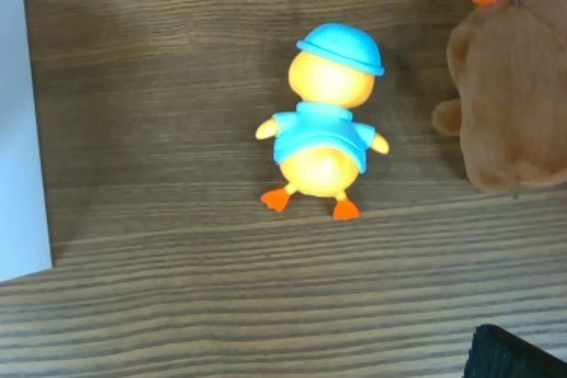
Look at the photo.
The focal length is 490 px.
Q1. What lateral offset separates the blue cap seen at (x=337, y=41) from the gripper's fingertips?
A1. right: 5.6 centimetres

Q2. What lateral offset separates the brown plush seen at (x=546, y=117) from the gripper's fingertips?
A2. right: 15.4 centimetres

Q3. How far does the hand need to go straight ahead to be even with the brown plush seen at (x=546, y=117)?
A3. around 16.1 centimetres

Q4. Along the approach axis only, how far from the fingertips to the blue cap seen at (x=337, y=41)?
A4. around 21.2 centimetres

